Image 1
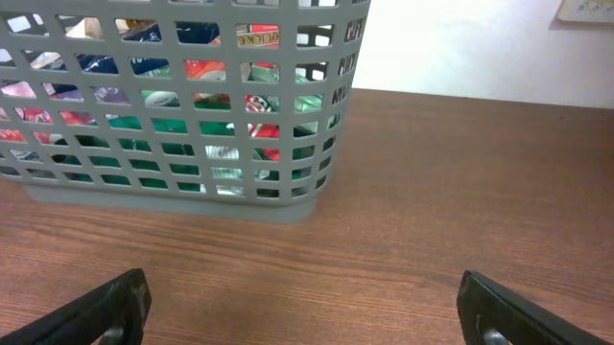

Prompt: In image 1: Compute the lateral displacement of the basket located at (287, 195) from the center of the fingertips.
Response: 1.6 centimetres to the left.

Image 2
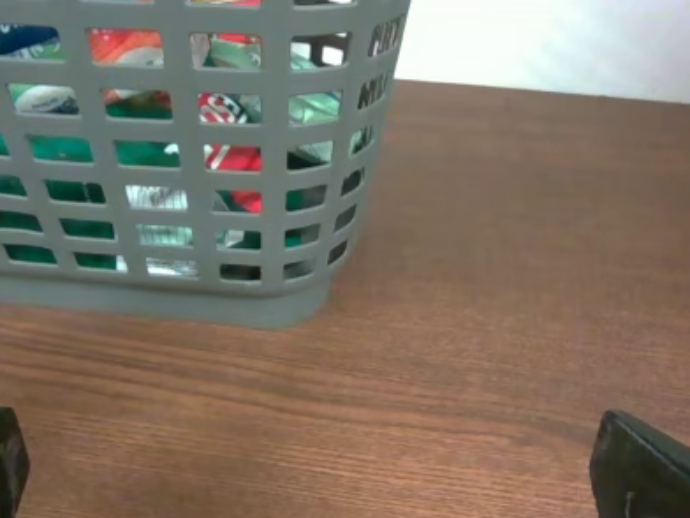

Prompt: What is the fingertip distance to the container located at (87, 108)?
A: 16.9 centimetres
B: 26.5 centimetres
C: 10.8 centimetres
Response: A

